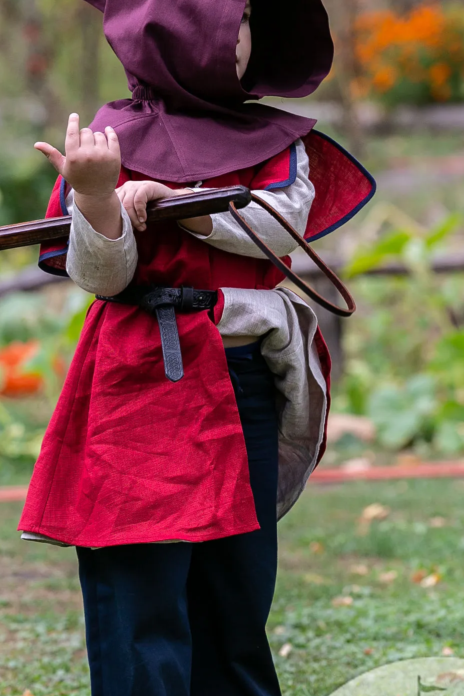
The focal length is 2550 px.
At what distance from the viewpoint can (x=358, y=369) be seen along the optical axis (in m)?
12.4

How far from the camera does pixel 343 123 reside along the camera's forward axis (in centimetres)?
2014

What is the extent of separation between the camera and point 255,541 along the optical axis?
485 centimetres

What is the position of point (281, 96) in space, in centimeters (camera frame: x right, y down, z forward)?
(9, -48, 488)

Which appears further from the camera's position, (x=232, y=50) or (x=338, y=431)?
(x=338, y=431)

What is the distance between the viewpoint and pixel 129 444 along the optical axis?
180 inches

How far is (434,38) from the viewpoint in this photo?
78.0ft

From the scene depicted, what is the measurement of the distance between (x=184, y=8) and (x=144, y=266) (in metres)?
0.47

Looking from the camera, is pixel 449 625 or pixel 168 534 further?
pixel 449 625

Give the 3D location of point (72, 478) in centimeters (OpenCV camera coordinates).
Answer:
(-29, 24, 468)

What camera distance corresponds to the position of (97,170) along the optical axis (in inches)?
163

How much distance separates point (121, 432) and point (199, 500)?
7.6 inches

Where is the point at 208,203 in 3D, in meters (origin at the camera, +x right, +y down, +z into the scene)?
(-0.04, -0.24, 4.30)

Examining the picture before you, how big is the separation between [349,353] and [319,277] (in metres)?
1.74

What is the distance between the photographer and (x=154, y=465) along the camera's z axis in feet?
14.9

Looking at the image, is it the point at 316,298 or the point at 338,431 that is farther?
the point at 338,431

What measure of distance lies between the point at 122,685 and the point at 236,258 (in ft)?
2.70

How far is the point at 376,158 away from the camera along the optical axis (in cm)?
2173

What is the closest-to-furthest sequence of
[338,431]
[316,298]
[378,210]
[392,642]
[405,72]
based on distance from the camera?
[316,298], [392,642], [338,431], [378,210], [405,72]

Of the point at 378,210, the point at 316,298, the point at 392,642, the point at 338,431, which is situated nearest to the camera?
the point at 316,298

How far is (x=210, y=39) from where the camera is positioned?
4.50 meters

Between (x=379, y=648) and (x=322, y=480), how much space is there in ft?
12.9

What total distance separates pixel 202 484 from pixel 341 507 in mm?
5031
